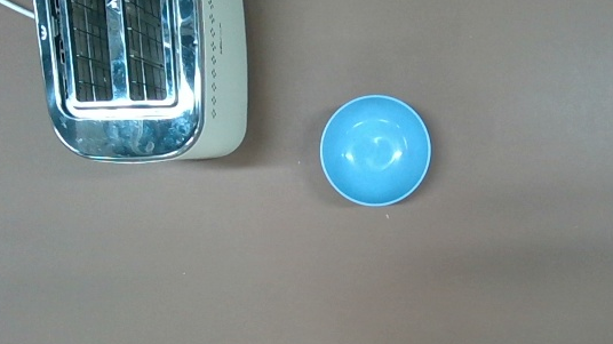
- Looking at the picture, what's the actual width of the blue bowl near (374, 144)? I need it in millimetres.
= 137
